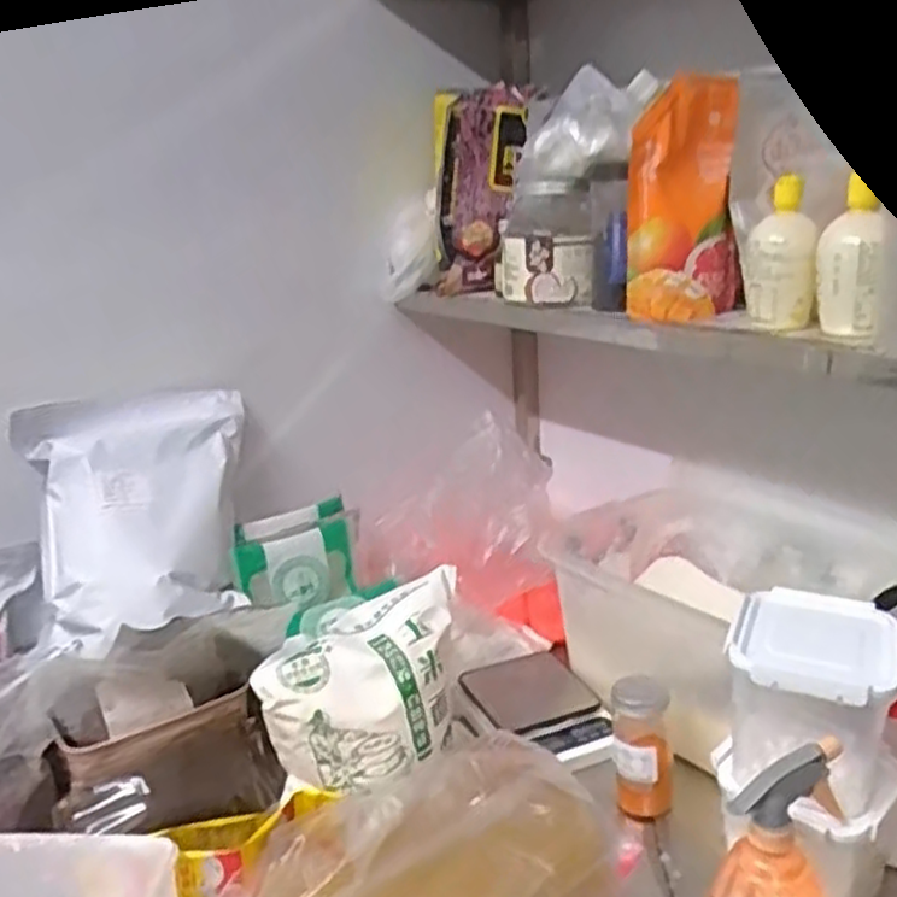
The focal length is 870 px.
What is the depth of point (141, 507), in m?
0.842
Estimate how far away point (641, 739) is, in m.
0.781
